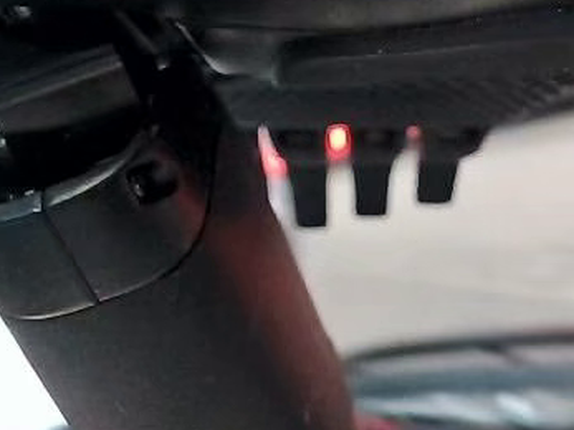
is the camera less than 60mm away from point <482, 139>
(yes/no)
No
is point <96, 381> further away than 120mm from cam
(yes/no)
No
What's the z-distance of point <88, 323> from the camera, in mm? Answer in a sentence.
That's 60mm.
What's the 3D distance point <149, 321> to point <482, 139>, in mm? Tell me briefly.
Estimated: 76mm.
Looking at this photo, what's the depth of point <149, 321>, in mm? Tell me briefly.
About 61mm from the camera.
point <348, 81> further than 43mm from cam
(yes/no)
Yes
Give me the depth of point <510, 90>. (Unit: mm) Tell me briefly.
Looks like 67mm.
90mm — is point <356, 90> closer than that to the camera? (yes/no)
Yes
